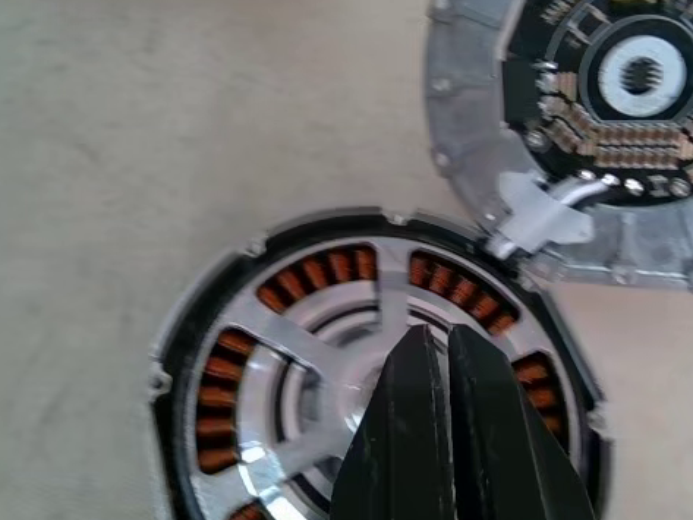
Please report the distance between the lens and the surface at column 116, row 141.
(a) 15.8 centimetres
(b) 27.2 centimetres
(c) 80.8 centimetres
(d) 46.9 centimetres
(a) 15.8 centimetres
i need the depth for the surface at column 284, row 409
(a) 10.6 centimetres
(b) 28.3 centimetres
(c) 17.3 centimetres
(a) 10.6 centimetres
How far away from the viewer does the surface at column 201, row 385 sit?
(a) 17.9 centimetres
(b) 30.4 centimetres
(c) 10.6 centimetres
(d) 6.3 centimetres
(c) 10.6 centimetres
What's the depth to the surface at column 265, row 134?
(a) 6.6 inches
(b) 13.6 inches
(a) 6.6 inches
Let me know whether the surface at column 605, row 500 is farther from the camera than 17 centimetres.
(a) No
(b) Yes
(a) No
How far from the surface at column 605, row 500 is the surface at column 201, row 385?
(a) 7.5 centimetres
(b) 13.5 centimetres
(a) 7.5 centimetres
